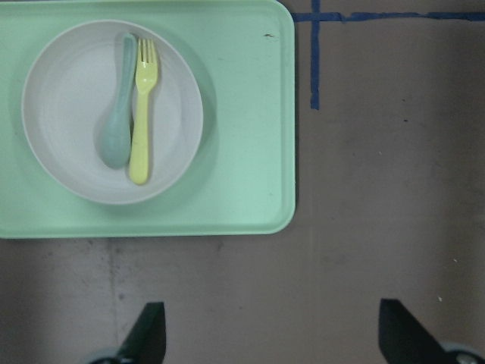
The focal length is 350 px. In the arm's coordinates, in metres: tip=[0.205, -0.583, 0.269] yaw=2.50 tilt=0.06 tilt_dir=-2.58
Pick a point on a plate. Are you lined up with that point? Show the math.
Plate: at (70, 89)
Going straight down, the gripper lands at: (251, 219)
Error right in the image ≈ -0.204 m
Error up in the image ≈ 0.158 m
Image right, in the arm's axes = (cos(yaw), sin(yaw)) = (cos(2.50), sin(2.50)) = (-0.801, 0.598)
Image up, in the arm's axes = (-sin(yaw), cos(yaw)) = (-0.598, -0.801)
Move = error right · image right + error up · image up = -0.204 · (-0.801, 0.598) + 0.158 · (-0.598, -0.801) = (0.069, -0.249) m
Goal = tip + move = (0.205, -0.583) + (0.069, -0.249) = (0.274, -0.832) m
Distance to move = √(0.069² + (-0.249)²) = 0.258 m
Lined up (within 0.02 m)? 0.258 ≥ 0.02, so no
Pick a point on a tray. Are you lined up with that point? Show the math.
Tray: at (236, 43)
Going straight down, the gripper lands at: (251, 219)
Error right in the image ≈ -0.013 m
Error up in the image ≈ 0.206 m
Image right, in the arm's axes = (cos(yaw), sin(yaw)) = (cos(2.50), sin(2.50)) = (-0.801, 0.598)
Image up, in the arm's axes = (-sin(yaw), cos(yaw)) = (-0.598, -0.801)
Move = error right · image right + error up · image up = -0.013 · (-0.801, 0.598) + 0.206 · (-0.598, -0.801) = (-0.113, -0.173) m
Goal = tip + move = (0.205, -0.583) + (-0.113, -0.173) = (0.092, -0.756) m
Distance to move = √((-0.113)² + (-0.173)²) = 0.207 m
Lined up (within 0.02 m)? 0.207 ≥ 0.02, so no
